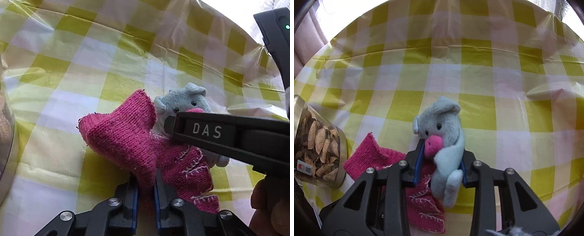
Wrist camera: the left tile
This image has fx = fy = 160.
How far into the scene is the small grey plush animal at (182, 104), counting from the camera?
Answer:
138 mm
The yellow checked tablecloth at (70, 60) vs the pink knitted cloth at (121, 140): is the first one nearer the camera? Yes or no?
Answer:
No
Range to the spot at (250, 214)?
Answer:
142 mm
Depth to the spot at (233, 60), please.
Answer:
307 mm
